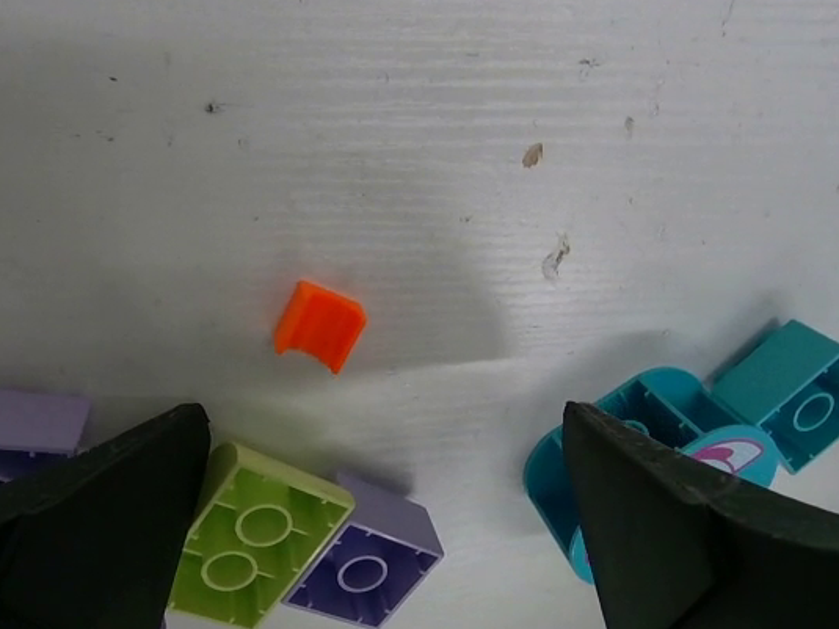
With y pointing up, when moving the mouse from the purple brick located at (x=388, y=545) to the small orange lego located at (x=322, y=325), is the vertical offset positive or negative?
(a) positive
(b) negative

(a) positive

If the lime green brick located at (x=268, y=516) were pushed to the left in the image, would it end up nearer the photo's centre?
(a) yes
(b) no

(b) no

